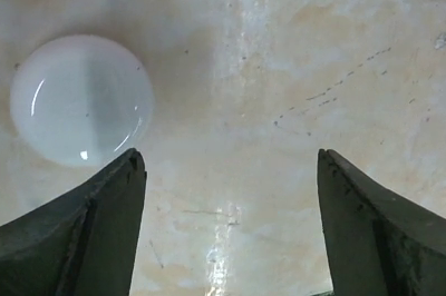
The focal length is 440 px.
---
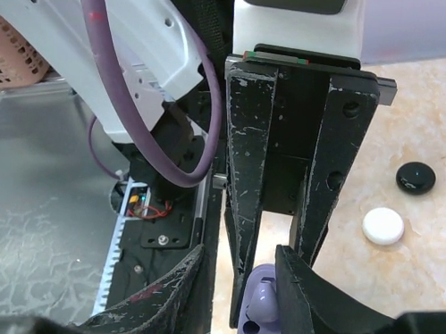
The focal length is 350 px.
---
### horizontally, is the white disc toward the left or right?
Right.

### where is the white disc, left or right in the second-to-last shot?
Left.

